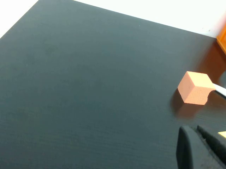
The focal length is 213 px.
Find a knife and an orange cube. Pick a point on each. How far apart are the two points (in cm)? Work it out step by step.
Knife: at (220, 90), depth ≈ 39.7 cm
Orange cube: at (194, 88), depth ≈ 32.9 cm
Gap in the image plane ≈ 7.5 cm
Depth gap = 39.7 − 32.9 = 6.8 cm
Total distance = √(gap in the image plane² + depth gap²) = √(7.5² + 6.8²) = 10.1 cm
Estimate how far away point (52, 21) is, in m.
0.46
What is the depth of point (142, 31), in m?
0.52
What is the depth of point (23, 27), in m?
0.41
